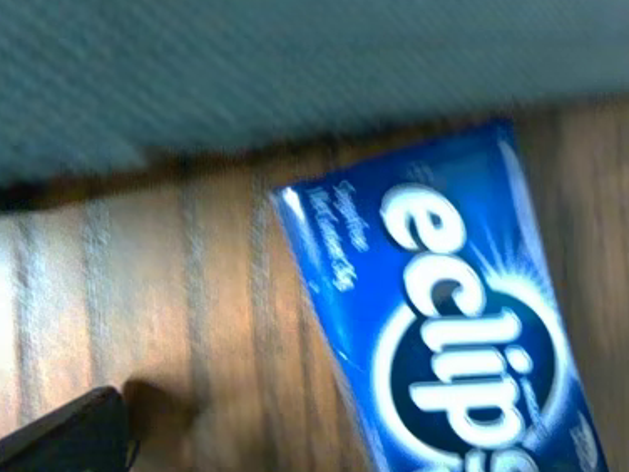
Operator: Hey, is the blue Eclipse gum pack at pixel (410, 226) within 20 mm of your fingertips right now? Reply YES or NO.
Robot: NO.
